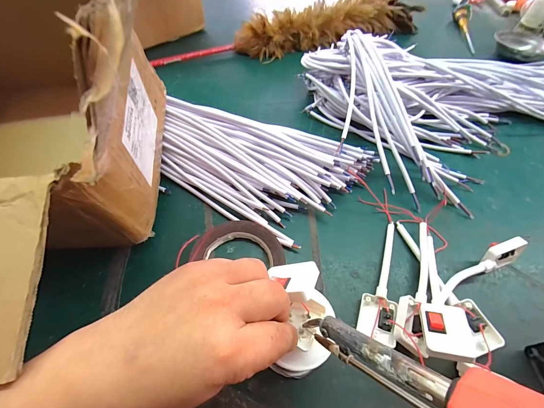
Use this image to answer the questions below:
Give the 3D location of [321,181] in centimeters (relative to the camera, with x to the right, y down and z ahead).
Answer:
(6.9, -3.3, 37.4)

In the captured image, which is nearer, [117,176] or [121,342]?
[121,342]

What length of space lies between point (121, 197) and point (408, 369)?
24.8 cm

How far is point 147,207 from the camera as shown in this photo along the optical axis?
314 millimetres

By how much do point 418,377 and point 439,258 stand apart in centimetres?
26.0

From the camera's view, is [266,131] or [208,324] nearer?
[208,324]

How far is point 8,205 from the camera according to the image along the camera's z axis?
18.5cm

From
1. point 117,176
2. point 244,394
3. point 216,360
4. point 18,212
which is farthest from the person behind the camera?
point 244,394

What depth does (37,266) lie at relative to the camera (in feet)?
0.562

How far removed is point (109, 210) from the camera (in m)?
0.243

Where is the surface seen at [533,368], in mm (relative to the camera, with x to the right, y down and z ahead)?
(260, 163, 276)

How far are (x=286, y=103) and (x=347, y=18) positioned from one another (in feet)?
1.144

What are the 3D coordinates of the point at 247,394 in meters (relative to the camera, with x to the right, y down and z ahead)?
(-0.023, 0.175, 0.259)

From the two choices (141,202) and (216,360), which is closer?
(216,360)

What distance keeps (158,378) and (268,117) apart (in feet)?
1.443

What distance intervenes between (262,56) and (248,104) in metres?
0.175

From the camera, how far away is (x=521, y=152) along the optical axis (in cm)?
46.1

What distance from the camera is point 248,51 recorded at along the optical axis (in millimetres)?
615

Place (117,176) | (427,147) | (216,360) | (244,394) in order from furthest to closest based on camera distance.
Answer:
(427,147), (244,394), (117,176), (216,360)

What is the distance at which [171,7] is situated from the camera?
0.625 meters

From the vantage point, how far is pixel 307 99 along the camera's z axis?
533 millimetres

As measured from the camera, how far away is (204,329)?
0.149m

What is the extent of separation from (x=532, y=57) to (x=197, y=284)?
914 millimetres
